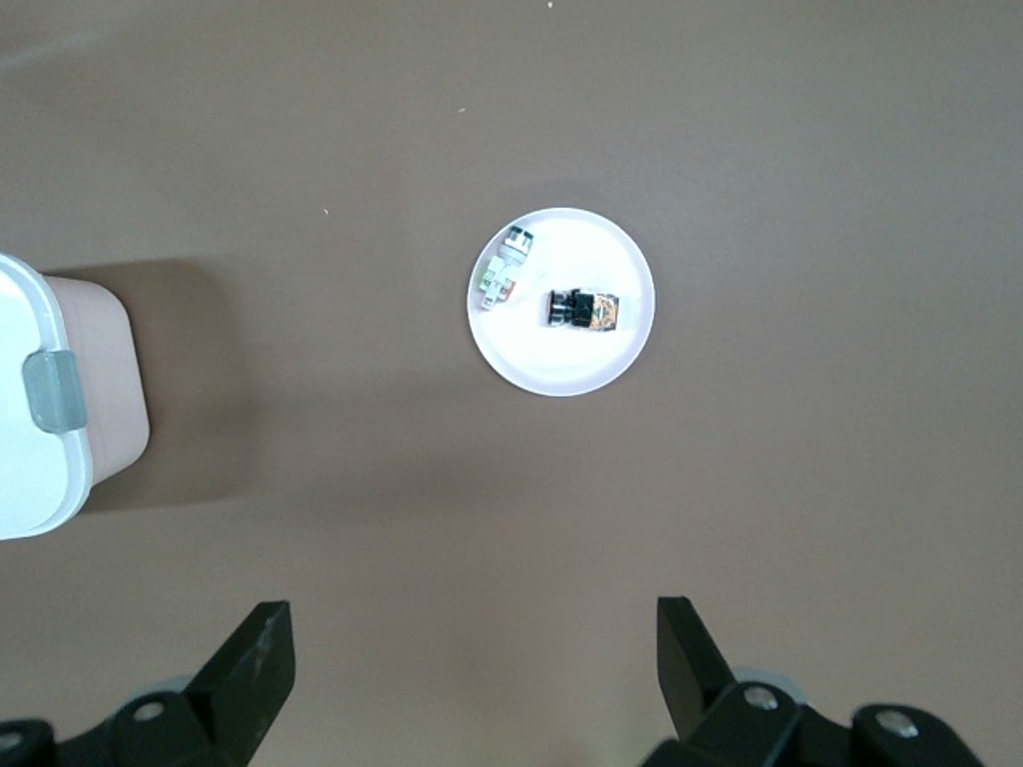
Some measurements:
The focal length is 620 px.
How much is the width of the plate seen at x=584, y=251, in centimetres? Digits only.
19
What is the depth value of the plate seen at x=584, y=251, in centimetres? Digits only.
62
